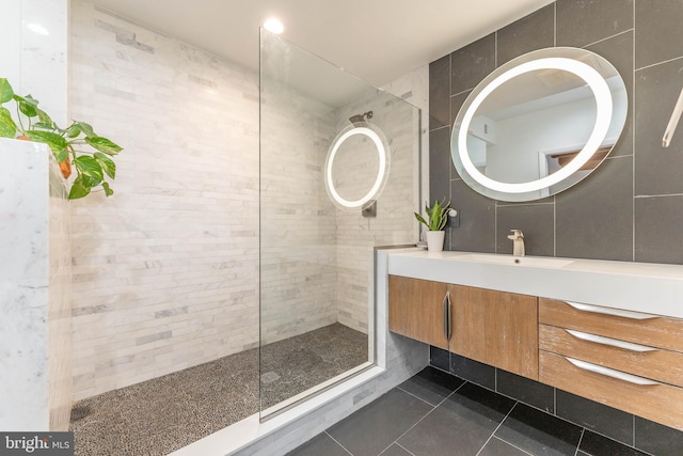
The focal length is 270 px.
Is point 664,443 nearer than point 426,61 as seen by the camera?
Yes

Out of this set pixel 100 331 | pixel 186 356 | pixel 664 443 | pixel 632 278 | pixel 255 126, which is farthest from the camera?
pixel 255 126

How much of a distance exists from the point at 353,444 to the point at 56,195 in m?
1.78

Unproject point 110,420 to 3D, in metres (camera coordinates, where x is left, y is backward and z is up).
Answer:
(1.30, -1.50, -1.08)

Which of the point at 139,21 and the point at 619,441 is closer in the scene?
the point at 619,441

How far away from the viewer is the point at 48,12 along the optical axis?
1403 mm

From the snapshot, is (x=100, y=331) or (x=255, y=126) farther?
(x=255, y=126)

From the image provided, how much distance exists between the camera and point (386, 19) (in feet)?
5.72

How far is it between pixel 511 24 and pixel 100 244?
3.04 metres

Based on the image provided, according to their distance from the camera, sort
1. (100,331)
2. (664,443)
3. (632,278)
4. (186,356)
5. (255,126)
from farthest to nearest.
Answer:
(255,126) → (186,356) → (100,331) → (664,443) → (632,278)

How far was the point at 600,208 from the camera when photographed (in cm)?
146

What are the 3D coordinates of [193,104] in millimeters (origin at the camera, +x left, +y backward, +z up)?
(1163, -2096, 974)

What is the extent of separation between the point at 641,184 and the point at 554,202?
1.17 ft

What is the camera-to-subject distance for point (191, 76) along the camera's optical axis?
209 centimetres

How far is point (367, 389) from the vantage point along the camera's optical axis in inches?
66.4

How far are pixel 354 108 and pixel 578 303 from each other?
169cm

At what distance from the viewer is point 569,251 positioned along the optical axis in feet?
5.11

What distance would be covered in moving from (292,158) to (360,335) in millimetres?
1329

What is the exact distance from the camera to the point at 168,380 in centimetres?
188

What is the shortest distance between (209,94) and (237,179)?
2.32ft

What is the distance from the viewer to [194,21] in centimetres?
182

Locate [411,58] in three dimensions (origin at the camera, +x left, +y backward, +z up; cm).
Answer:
(-57, -215, 137)

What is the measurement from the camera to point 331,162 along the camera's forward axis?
1.76 meters
